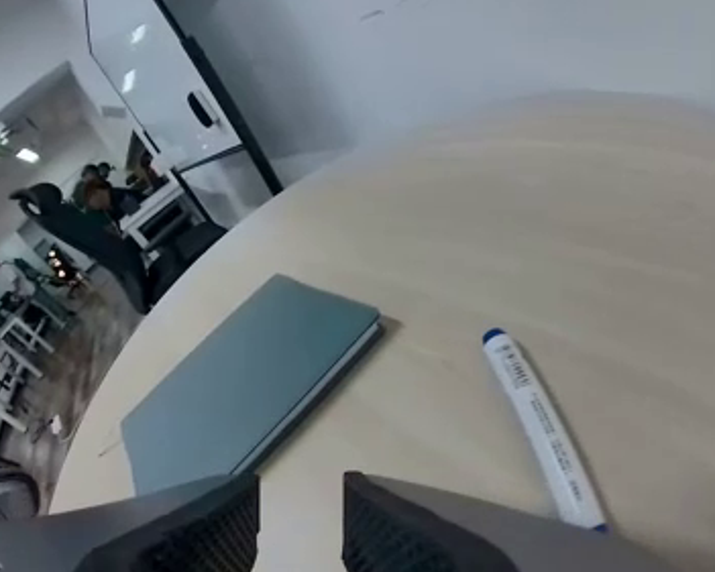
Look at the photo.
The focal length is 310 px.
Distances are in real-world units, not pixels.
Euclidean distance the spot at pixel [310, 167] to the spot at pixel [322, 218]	98.5cm.
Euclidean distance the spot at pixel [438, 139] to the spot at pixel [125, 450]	58.1cm.
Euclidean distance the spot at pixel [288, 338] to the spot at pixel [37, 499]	263.6cm.
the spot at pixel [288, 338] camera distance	22.8cm.
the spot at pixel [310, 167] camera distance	128.5cm.
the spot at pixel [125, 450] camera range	21.1cm.
